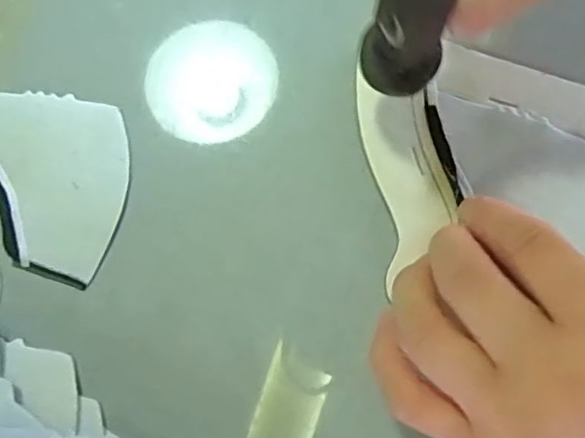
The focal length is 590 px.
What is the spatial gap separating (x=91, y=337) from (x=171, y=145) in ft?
0.281

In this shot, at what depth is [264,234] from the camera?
0.792ft

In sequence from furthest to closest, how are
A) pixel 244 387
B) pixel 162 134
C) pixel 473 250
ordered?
pixel 162 134 > pixel 244 387 > pixel 473 250

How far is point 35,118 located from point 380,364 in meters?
0.177

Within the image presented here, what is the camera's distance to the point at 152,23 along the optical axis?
0.261 metres

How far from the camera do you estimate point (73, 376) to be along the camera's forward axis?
230mm

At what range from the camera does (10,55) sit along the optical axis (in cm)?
26.2

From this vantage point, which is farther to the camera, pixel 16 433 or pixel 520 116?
pixel 520 116

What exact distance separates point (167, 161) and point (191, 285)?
0.054 meters

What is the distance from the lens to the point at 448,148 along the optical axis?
23.8cm

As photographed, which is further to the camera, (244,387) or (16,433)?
(244,387)

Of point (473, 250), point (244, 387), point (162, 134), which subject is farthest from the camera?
point (162, 134)

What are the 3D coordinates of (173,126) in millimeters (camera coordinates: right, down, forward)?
(-51, -40, 251)

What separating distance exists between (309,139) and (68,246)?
0.108 metres

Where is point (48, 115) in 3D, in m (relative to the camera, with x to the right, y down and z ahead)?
(-0.105, -0.045, 0.254)

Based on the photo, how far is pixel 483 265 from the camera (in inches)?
7.20

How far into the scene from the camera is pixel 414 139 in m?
0.239

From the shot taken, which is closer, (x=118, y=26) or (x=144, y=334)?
(x=144, y=334)

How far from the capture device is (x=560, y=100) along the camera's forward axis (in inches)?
9.33

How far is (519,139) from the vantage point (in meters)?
0.235

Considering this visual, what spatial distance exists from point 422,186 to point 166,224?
0.106 m

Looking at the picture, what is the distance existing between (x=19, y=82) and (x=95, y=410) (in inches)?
5.71

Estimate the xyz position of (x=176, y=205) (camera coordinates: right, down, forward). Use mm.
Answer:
(-48, -5, 245)
